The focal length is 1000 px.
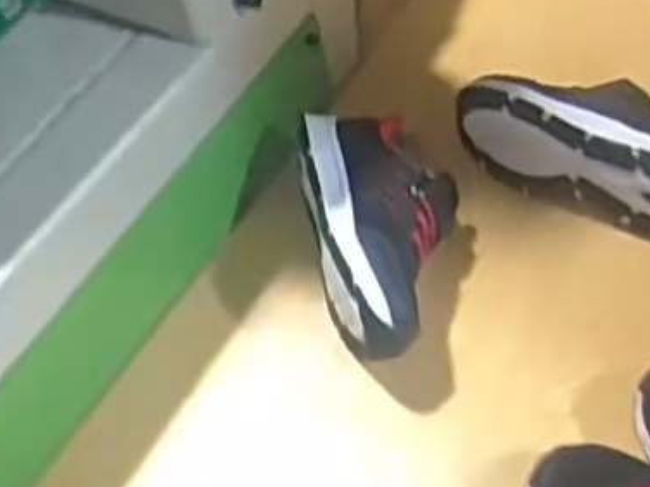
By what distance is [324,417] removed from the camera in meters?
0.614

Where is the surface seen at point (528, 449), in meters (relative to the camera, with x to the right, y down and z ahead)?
(0.120, 0.121, 0.576)

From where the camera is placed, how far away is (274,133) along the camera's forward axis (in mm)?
719

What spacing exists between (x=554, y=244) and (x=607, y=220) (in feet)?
0.130

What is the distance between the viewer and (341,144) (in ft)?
2.140

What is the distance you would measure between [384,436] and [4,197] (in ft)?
0.797

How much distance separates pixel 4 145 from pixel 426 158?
0.849 ft

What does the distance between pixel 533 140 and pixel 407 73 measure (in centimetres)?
14.6

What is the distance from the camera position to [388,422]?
603mm

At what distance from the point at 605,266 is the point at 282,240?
0.214m

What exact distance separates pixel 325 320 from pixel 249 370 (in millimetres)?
55

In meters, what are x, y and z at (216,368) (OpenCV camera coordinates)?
(-0.061, 0.077, 0.646)

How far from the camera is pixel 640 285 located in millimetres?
632

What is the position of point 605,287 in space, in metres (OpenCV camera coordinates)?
(0.184, 0.029, 0.635)

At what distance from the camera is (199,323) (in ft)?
2.181

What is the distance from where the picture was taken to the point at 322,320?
25.60 inches

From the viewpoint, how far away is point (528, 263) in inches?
25.69

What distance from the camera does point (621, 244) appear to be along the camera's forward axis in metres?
0.645
